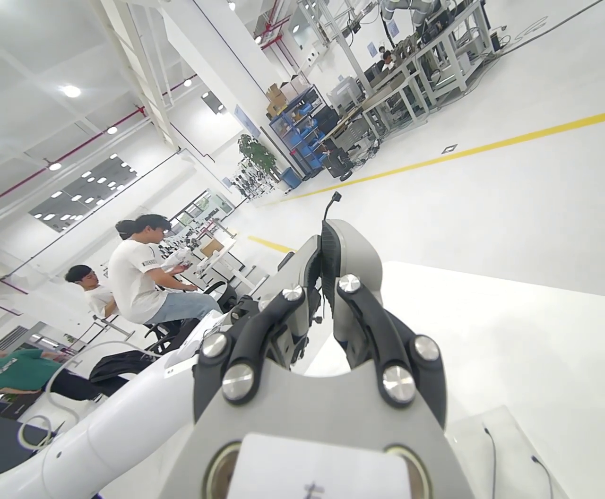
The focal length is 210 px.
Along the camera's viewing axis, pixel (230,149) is 641cm out.
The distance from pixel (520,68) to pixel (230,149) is 648cm.
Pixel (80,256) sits 490cm from the camera.
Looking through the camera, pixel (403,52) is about 329cm away.
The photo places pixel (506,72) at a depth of 255cm.
